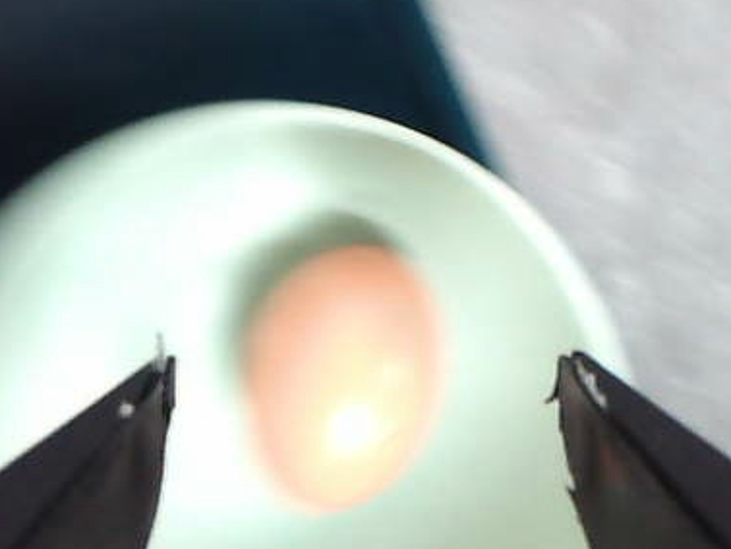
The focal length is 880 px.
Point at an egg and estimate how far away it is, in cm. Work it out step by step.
Location: (345, 337)
Endpoints: (344, 246), (344, 507)
Apparent size = 507 − 246 = 261 px
Real size ≈ 6.3 cm
Distance from the camera = focal length × real size ÷ apparent size = 880 × 6.3 ÷ 261 = 21.2 cm
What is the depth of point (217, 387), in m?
0.216
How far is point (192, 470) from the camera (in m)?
0.214
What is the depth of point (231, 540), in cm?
21.4
